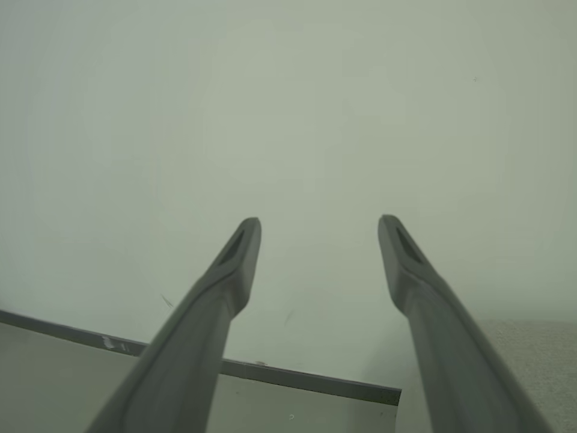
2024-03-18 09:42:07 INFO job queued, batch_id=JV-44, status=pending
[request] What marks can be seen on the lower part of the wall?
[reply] A few faint scuffs
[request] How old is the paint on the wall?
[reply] Can't tell from the photo
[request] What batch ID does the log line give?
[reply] The log line gives the batch ID as JV-44.
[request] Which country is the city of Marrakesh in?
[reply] Morocco
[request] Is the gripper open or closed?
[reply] Open
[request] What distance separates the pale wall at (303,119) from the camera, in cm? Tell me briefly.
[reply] About 39.1 centimeters from the camera.
